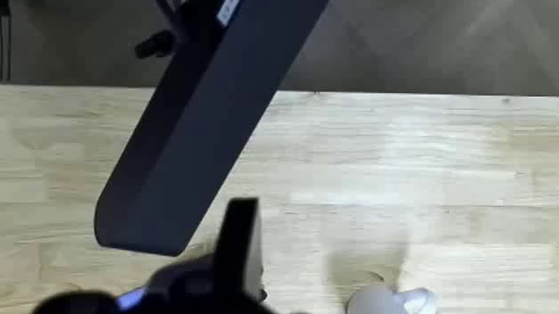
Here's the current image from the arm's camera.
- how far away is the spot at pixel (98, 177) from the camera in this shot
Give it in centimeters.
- That's 78.0 centimeters.
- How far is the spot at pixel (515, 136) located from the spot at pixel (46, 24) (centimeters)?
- Close to 106.1 centimeters.
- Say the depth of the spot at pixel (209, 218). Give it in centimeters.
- 79.8 centimeters.
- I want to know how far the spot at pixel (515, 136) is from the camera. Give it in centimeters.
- Roughly 78.3 centimeters.
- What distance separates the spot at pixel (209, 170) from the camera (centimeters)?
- It's about 25.8 centimeters away.
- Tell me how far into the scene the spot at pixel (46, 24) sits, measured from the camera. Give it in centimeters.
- Around 144.3 centimeters.
